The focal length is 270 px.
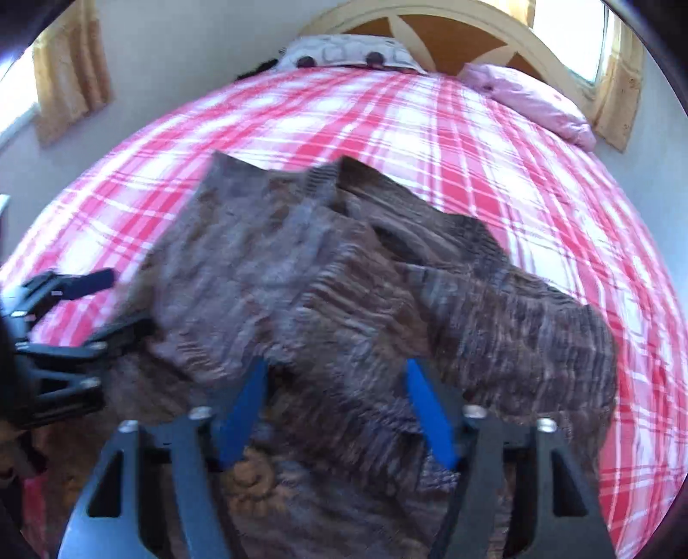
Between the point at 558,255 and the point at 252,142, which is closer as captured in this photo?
the point at 558,255

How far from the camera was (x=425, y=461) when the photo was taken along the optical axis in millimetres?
102

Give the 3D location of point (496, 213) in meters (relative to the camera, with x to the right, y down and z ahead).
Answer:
(0.166, -0.084, 0.235)

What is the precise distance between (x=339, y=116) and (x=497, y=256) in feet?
1.094

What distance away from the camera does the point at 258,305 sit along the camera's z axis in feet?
0.435

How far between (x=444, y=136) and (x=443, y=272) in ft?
1.045

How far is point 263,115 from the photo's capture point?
0.360 metres

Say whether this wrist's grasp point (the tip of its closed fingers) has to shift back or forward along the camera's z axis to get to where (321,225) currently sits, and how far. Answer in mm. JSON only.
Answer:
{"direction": "forward", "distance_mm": 27}

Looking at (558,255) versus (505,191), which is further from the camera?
(505,191)

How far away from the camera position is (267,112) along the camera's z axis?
368 mm

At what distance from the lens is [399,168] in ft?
0.864

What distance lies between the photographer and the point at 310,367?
0.361 ft

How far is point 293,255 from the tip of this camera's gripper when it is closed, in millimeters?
67

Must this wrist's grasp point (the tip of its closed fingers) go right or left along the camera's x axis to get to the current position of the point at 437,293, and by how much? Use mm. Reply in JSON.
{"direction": "right", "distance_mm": 56}

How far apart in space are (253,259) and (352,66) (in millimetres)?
1039

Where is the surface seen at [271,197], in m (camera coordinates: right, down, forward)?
(-0.050, -0.070, 0.180)

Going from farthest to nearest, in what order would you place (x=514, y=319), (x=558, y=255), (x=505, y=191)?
(x=505, y=191) > (x=558, y=255) > (x=514, y=319)

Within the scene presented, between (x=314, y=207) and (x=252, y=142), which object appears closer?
(x=314, y=207)

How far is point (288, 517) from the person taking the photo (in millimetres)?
88

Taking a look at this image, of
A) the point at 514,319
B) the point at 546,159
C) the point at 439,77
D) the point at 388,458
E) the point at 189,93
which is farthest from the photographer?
the point at 189,93

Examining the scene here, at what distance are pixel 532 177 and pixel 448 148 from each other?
152mm

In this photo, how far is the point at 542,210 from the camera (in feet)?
0.831

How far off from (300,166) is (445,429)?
26.4 centimetres

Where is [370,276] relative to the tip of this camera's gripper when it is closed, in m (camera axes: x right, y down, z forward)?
(0.015, -0.045, 0.006)

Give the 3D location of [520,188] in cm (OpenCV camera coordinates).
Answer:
(24.6, -14.3, 27.7)

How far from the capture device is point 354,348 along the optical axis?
11.5 cm

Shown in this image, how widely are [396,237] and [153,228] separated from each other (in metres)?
0.215
